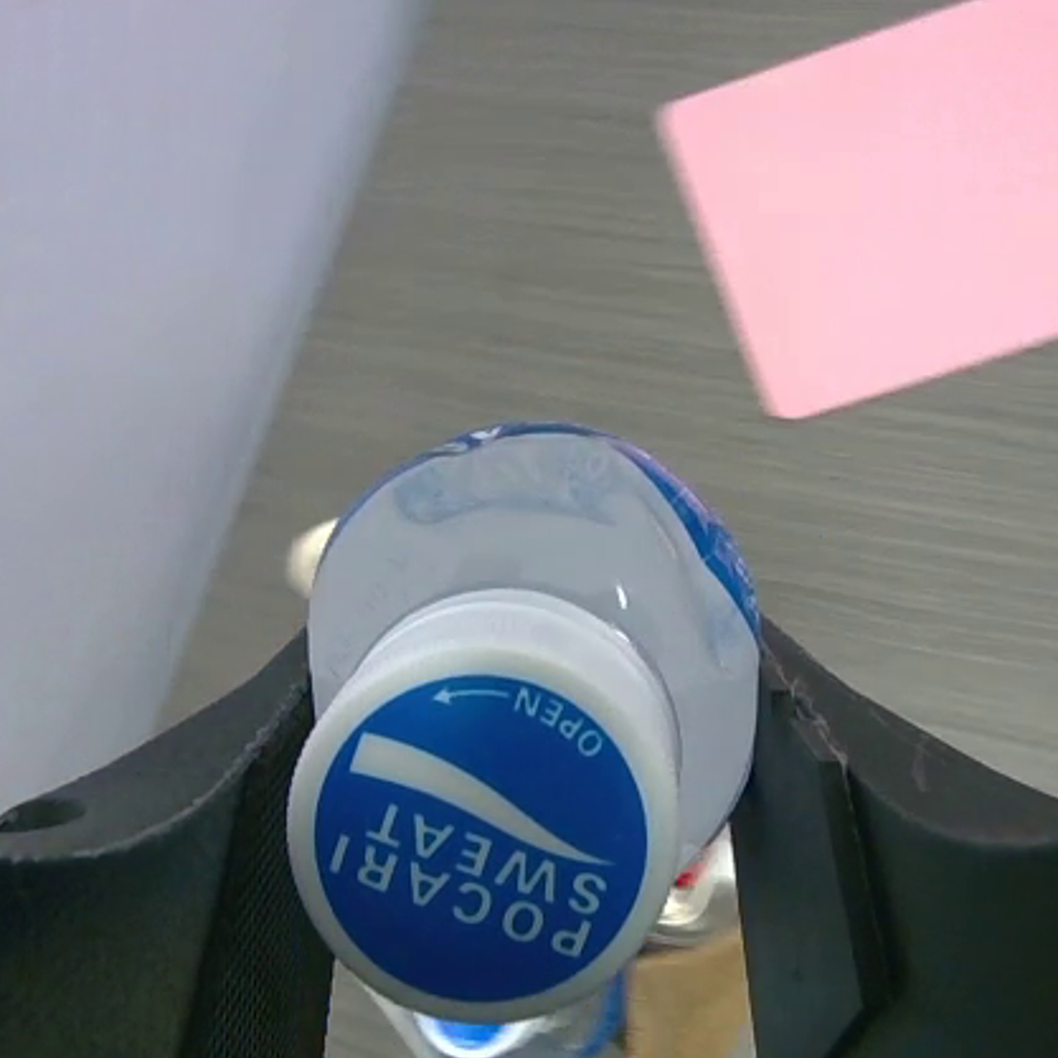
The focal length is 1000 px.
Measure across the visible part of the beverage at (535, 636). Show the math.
True size ~ 6.0 cm
Edges: (493, 1022), (559, 427)
Size in pixels = sqrt((559 - 493)**2 + (1022 - 427)**2) = 599 px
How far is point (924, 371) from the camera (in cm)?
51.0
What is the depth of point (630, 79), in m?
0.607
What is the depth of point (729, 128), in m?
0.580
